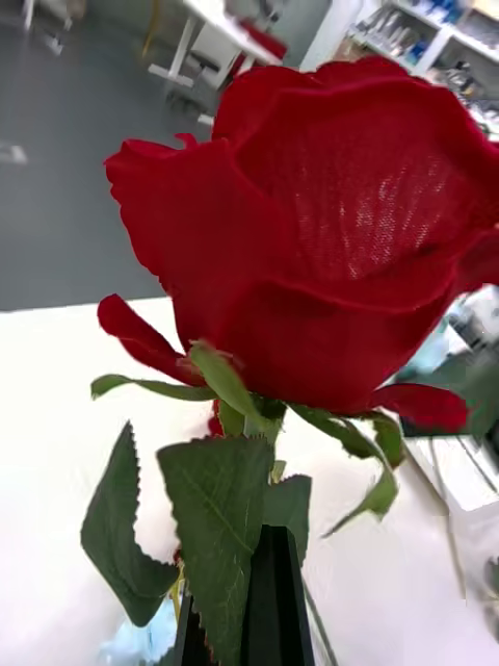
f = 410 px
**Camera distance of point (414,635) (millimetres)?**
~456 millimetres

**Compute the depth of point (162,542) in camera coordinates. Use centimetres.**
~39.7 centimetres

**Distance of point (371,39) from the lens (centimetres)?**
~409.2 centimetres

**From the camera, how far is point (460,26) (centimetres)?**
~360.2 centimetres

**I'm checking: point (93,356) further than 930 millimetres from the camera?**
no

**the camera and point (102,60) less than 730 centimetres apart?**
yes

